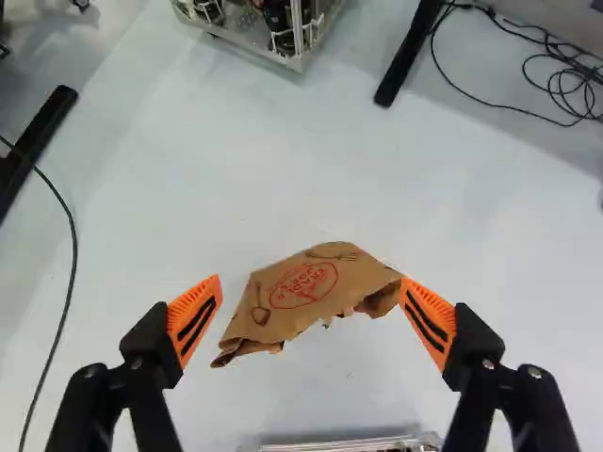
### I'd like to know the distance between the spot at column 133, row 33 and the spot at column 162, row 114. Use cm. Reply in plain English.
Close to 40.9cm.

### What distance separates the bag at pixel column 305, row 283 from the camera, in cm? Reply in plain English.
About 55.2cm from the camera.

### The spot at column 162, row 114 or the spot at column 442, row 306, farther from camera? Reply in plain English.
That would be the spot at column 162, row 114.

### How far away from the viewer does the spot at column 191, row 326 sit, in cm? Reply in plain English.
Its depth is about 13.6cm.

